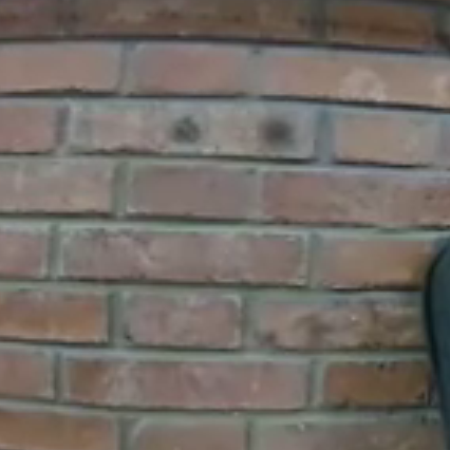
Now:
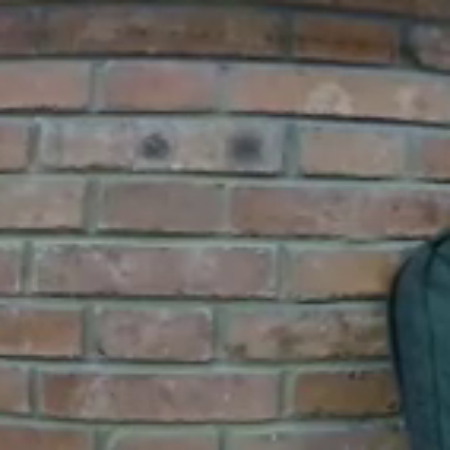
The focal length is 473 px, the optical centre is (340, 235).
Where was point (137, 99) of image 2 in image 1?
[169, 82]
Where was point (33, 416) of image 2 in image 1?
[57, 402]
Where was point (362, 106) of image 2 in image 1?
[396, 92]
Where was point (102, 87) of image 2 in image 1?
[133, 69]
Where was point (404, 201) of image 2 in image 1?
[437, 190]
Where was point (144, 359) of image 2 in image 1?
[171, 346]
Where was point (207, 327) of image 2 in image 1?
[237, 315]
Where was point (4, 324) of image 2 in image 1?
[29, 309]
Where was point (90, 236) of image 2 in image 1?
[118, 220]
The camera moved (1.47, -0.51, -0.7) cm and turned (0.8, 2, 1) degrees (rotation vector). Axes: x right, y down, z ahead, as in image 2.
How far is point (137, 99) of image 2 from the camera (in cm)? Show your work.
Same point in image 1: (169, 82)
Lens distortion: too large to triangulate
Depth ≈ 41.7 cm
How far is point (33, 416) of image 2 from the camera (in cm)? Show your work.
Same point in image 1: (57, 402)
Lens distortion: too large to triangulate
Depth ≈ 39.4 cm
